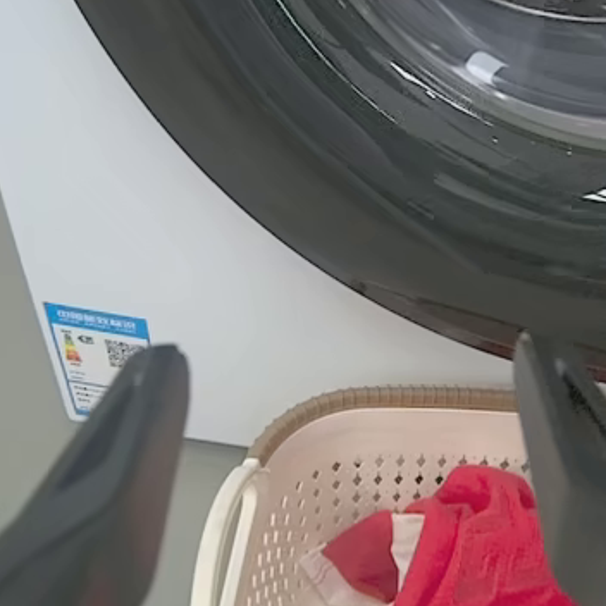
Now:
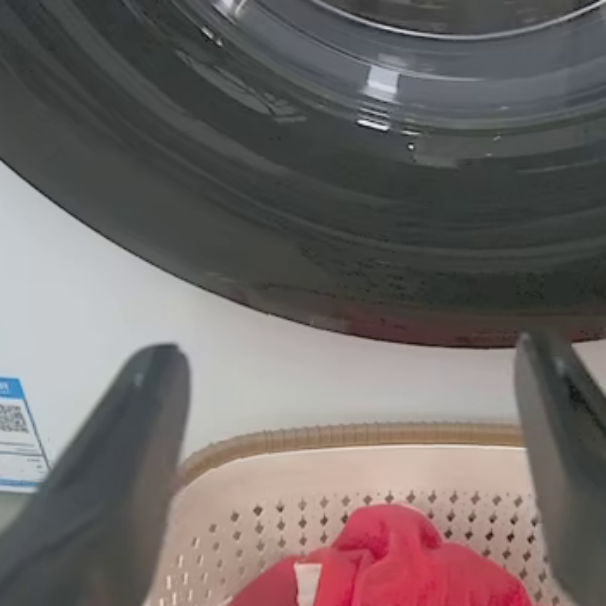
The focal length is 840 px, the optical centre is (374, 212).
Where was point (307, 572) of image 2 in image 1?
[405, 522]
